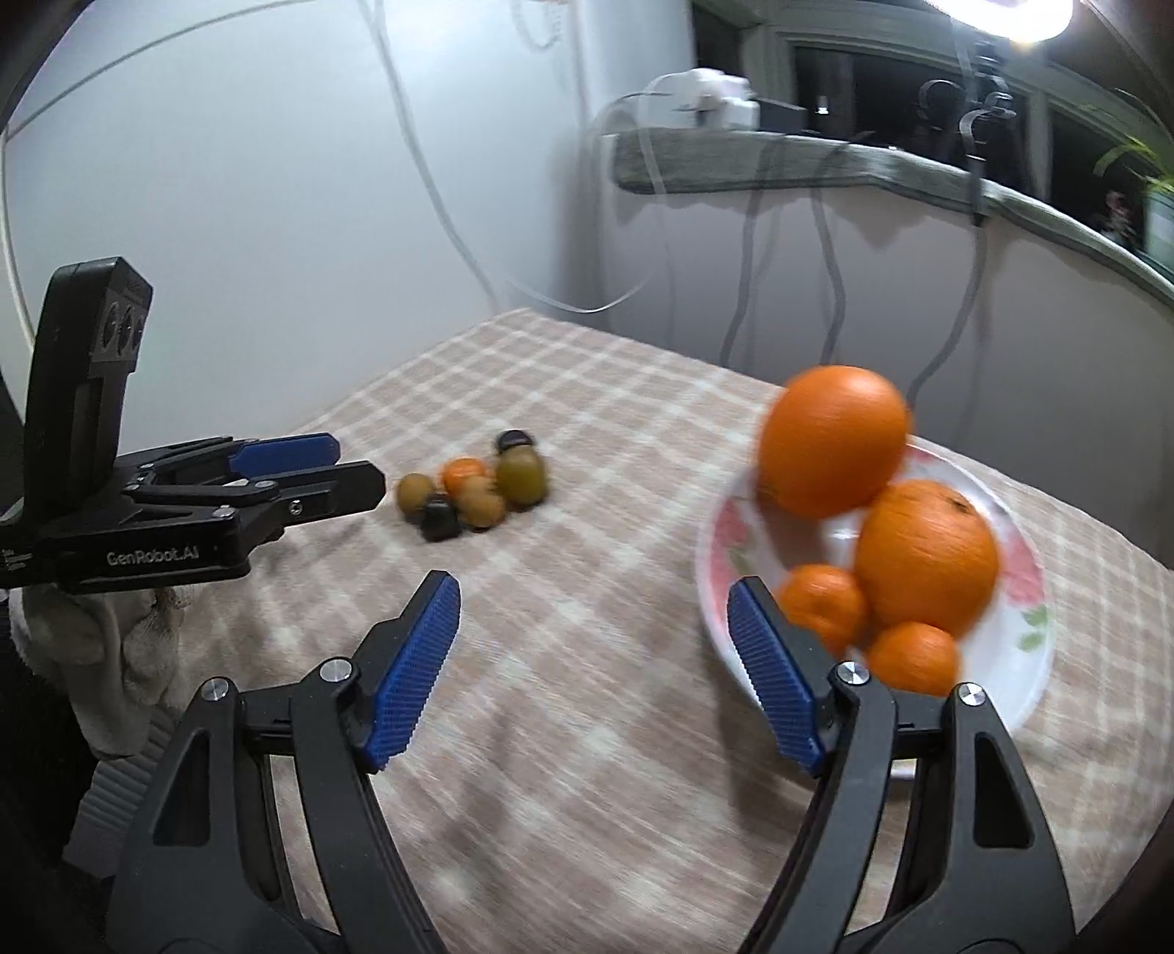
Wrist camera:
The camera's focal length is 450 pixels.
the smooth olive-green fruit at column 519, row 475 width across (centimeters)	2.8
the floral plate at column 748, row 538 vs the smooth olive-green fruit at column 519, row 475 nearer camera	floral plate
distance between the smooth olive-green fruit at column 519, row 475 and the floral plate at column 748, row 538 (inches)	4.8
